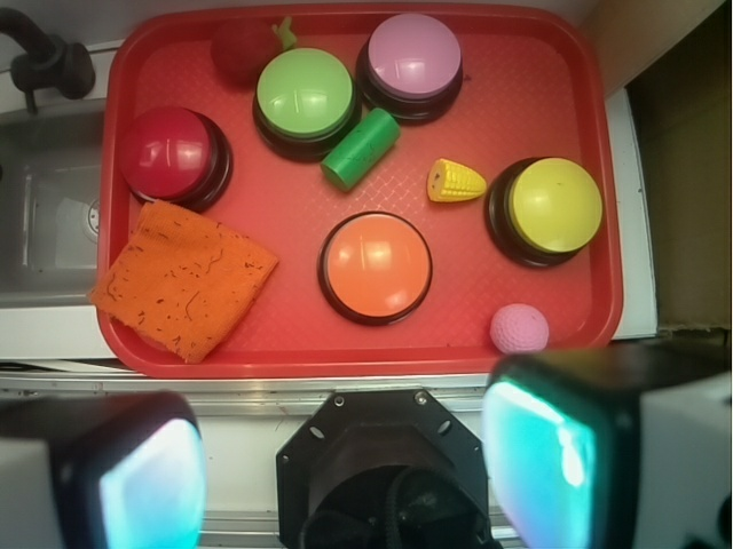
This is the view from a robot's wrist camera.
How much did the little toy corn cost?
I can't tell its price from a photo.
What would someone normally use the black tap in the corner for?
A tap is normally used to run water into a sink for washing or filling things.
What distance is the pink button at x=412, y=56 from the camera at, in m? No need to be exact. Number only.
0.28
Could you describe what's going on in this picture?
A red tray sits beside a grey sink, seen from above, holding five round push buttons in red, green, pink, orange and yellow. Among them are an orange cloth with dark marks, a green cylinder, a small toy corn, a dimpled pink ball and a dark red object with a green top. Parts of a robot gripper show along the bottom edge.
Depth of the red tray at x=550, y=138 minus depth of the yellow button at x=552, y=206, in m? No need to be exact. Number only.
0.04
I want to know how far the pink ball at x=520, y=328 is from the camera. (in m) No need to be exact. Number only.
0.26
